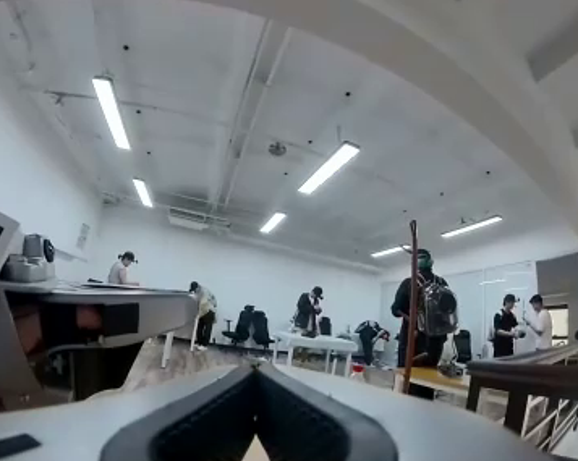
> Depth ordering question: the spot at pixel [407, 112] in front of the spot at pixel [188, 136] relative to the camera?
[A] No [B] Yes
B
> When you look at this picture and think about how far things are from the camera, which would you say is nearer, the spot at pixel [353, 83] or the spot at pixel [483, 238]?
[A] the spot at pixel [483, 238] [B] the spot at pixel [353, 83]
B
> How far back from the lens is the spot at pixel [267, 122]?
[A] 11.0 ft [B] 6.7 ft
A
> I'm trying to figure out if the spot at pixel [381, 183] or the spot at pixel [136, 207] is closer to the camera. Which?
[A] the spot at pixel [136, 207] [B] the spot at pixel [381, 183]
B
